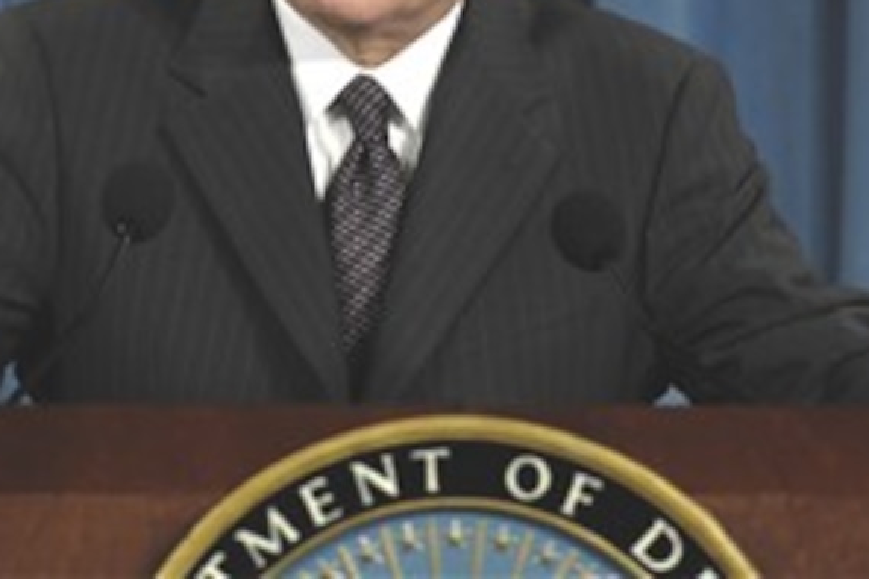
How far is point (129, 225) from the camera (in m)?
5.99
